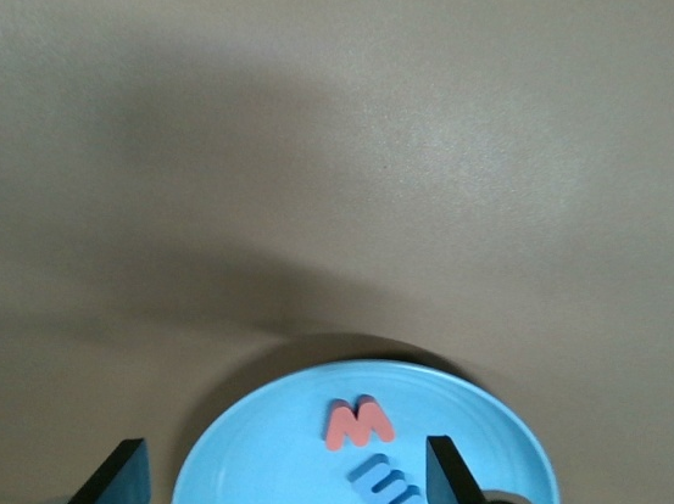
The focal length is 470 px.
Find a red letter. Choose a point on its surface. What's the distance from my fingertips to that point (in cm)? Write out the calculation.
Where the fingertips would meet: pixel (288, 443), depth: about 16.4 cm
Red letter: pixel (369, 419), depth: about 23.8 cm
Forward = object depth - fingertip depth = 23.8 - 16.4 = 7.4 cm
Right of the fingertips: about 3.6 cm
Down from the fingertips: about 1.5 cm
Distance = sqrt(forward^2 + right^2 + down^2) = sqrt(7.4^2 + 3.6^2 + 1.5^2) = 8.4 cm
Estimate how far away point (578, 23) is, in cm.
19.7
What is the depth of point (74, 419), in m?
0.25
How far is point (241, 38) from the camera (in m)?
0.20
